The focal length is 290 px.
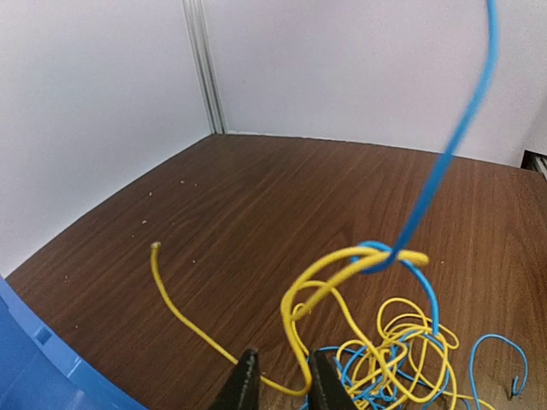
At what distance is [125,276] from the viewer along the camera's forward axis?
287 millimetres

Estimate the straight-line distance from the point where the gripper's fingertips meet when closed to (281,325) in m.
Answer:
0.128

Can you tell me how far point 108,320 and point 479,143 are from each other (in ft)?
2.026

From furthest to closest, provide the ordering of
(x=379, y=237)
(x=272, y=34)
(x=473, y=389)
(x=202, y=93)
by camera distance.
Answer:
(x=202, y=93) → (x=272, y=34) → (x=379, y=237) → (x=473, y=389)

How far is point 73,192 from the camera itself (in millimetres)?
433

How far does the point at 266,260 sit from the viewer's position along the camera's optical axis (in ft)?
0.924

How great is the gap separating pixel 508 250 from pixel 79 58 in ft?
2.275

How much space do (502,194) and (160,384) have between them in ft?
1.448

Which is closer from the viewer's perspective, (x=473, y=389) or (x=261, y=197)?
(x=473, y=389)

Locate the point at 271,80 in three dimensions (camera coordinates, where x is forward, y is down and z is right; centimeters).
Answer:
(58.2, -29.1, -2.1)

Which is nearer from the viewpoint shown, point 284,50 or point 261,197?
point 261,197

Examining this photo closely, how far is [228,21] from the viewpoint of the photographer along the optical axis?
54.1 centimetres

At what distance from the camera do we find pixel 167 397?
170 millimetres

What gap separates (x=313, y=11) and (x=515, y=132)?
0.436m

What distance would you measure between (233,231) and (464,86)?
1.467 feet

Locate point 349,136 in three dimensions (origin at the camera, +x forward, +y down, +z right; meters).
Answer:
(0.568, -0.160, 0.141)

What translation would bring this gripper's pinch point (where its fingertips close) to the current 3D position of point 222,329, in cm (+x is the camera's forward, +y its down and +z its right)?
(12.7, 4.1, -4.9)

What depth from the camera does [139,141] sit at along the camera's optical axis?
53.9 centimetres

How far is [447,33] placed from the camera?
36.0 centimetres

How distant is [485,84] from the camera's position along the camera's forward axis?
0.373 metres

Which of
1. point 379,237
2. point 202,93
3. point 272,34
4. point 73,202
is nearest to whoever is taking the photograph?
point 379,237

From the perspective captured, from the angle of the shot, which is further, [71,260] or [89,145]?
[89,145]

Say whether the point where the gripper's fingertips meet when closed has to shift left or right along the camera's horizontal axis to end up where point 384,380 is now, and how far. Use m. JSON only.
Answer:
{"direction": "right", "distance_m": 0.067}

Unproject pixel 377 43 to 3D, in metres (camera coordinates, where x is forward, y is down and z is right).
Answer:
(0.433, -0.304, 0.172)

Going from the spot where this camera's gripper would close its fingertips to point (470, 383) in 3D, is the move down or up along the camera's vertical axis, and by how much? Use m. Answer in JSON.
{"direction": "down", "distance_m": 0.063}

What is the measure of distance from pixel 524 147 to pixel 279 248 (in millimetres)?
480

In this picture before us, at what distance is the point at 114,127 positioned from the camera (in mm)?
483
